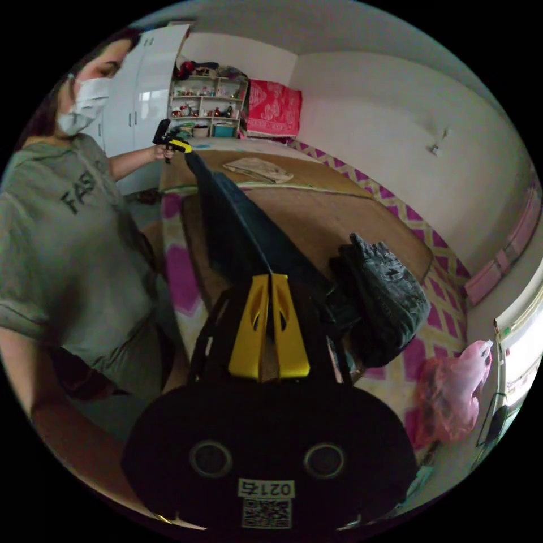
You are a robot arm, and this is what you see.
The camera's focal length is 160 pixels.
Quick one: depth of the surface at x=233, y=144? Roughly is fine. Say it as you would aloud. one hundred seventy-one centimetres
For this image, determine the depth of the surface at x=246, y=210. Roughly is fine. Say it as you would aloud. sixty-seven centimetres
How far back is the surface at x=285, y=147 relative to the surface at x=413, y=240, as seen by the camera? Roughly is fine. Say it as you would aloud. one hundred fifteen centimetres
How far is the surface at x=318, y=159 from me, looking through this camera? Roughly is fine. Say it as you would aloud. two hundred fifteen centimetres
